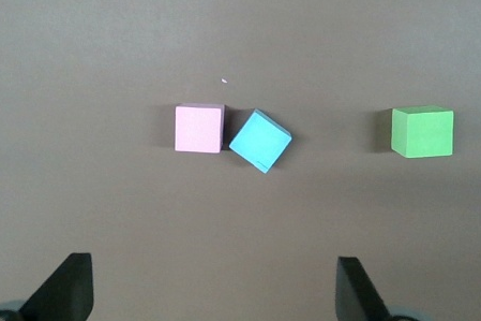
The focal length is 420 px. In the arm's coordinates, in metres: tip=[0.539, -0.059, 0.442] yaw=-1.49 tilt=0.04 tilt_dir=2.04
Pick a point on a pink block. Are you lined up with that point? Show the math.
Pink block: at (198, 120)
Spot straight below the gripper: (245, 136)
Gap right in the picture ≈ -0.061 m
Gap up in the picture ≈ 0.022 m
Picture right, in the arm's axes = (cos(yaw), sin(yaw)) = (cos(-1.49), sin(-1.49)) = (0.081, -0.997)
Picture up, in the arm's axes = (-sin(yaw), cos(yaw)) = (0.997, 0.081)
Move = gap right * picture right + gap up * picture up = -0.061 * (0.081, -0.997) + 0.022 * (0.997, 0.081) = (0.017, 0.063) m
New position = tip + move = (0.539, -0.059) + (0.017, 0.063) = (0.556, 0.004) m
Distance to move = sqrt(0.017^2 + 0.063^2) = 0.065 m
Lined up (within 0.02 m)? 0.065 >= 0.02, so no
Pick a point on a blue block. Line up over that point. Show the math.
Blue block: at (262, 140)
Spot straight below the gripper: (245, 136)
Gap right in the picture ≈ 0.023 m
Gap up in the picture ≈ -0.005 m
Picture right, in the arm's axes = (cos(yaw), sin(yaw)) = (cos(-1.49), sin(-1.49)) = (0.081, -0.997)
Picture up, in the arm's axes = (-sin(yaw), cos(yaw)) = (0.997, 0.081)
Move = gap right * picture right + gap up * picture up = 0.023 * (0.081, -0.997) + (-0.005) * (0.997, 0.081) = (-0.003, -0.023) m
New position = tip + move = (0.539, -0.059) + (-0.003, -0.023) = (0.536, -0.082) m
Distance to move = sqrt((-0.003)^2 + (-0.023)^2) = 0.023 m
Lined up already (within 0.02 m)? 0.023 >= 0.02, so no
